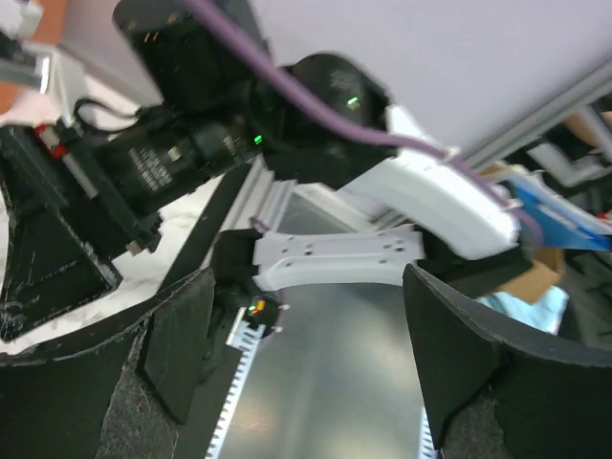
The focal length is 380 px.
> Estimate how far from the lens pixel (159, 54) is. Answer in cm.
around 19 centimetres
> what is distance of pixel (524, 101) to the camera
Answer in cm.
around 54 centimetres
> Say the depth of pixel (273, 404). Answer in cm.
around 54 centimetres
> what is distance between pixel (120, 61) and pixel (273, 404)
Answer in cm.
around 63 centimetres
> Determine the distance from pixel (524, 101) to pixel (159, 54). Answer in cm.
around 53 centimetres
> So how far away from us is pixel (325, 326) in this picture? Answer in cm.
around 65 centimetres
